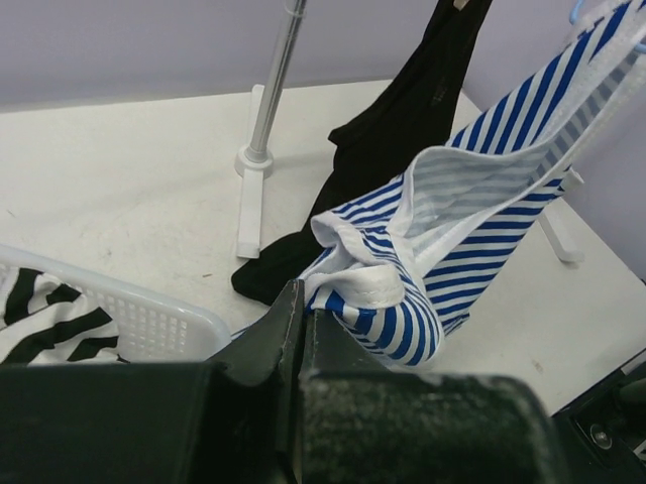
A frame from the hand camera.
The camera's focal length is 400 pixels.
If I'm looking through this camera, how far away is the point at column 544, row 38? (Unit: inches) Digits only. 31.6
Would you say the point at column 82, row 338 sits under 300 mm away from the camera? no
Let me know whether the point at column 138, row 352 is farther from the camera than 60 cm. no
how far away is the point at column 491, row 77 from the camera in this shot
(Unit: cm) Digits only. 92.8
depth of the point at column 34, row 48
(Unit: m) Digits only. 0.565
